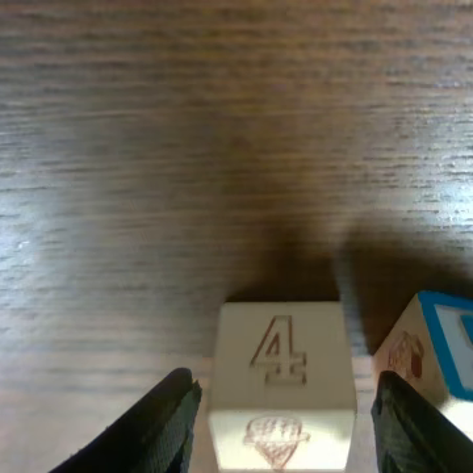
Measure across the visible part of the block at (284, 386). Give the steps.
Real span ≈ 2.9 cm
Edge pixels: (212, 386), (354, 386)
Apparent span = 354 - 212 = 142 px
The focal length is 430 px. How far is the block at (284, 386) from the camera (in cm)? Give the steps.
Distance from the camera = focal length * real span / apparent span = 430 * 2.9 / 142 = 8.8 cm
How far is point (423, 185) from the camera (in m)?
0.09
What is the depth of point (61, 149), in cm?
8.1
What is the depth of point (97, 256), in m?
0.10
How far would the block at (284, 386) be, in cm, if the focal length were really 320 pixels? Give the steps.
Distance from the camera = focal length * real span / apparent span = 320 * 2.9 / 142 = 6.5 cm
